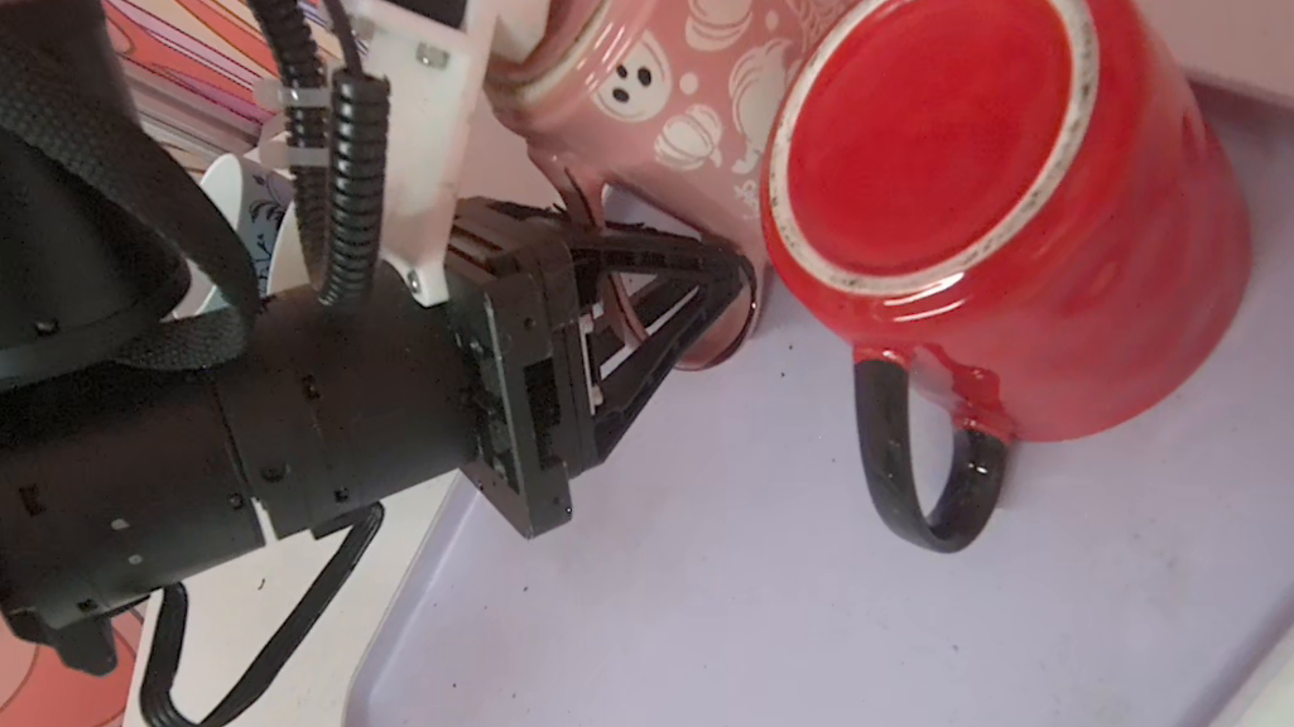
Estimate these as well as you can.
The red mug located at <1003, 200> is the target; the vertical direction the tray located at <700, 699> needs to travel in the image is up.
Moving the tray located at <700, 699> over to the red mug requires a horizontal shift in the frame to the right.
Against the tray located at <700, 699>, in depth from the camera, the red mug is closer.
